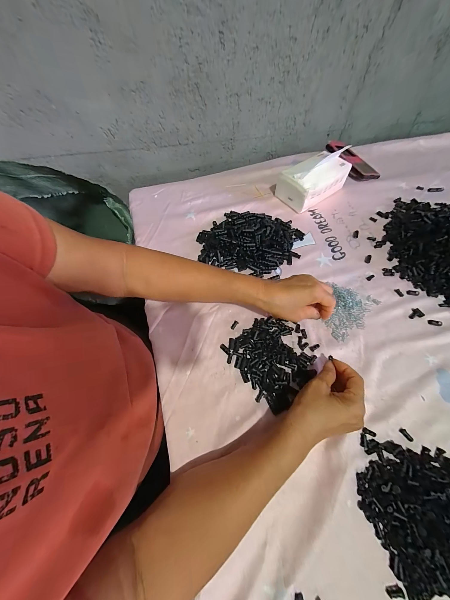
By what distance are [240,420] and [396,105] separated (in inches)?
45.58

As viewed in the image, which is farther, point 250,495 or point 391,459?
point 391,459

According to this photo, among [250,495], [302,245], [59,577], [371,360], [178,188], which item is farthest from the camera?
[178,188]

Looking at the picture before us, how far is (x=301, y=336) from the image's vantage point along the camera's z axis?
385 mm

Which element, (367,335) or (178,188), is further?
(178,188)

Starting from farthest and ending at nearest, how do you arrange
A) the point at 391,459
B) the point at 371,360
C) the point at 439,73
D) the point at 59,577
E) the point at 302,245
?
1. the point at 439,73
2. the point at 302,245
3. the point at 371,360
4. the point at 391,459
5. the point at 59,577

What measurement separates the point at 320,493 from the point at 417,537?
0.360ft

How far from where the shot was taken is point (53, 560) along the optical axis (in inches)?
6.28

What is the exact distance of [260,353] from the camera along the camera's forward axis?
364 millimetres

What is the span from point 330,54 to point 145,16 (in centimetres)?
51.8

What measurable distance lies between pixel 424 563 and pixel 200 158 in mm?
1038

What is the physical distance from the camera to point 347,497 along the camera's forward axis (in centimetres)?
27.8

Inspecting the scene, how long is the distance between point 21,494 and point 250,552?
10.23 inches

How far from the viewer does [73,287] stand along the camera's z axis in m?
0.28

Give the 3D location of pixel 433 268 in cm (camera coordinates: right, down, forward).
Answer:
(41.4, -6.2, 43.3)

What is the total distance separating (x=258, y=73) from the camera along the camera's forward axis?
0.63 metres

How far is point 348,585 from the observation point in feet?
0.82

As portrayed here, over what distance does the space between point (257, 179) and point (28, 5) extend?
0.59m

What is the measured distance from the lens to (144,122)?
0.66 meters

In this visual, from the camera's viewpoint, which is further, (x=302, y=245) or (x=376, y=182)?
(x=376, y=182)

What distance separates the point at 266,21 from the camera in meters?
0.55

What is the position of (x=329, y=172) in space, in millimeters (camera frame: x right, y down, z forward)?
(235, -286, 490)

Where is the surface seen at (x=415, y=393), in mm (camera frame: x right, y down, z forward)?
(299, 146, 343)
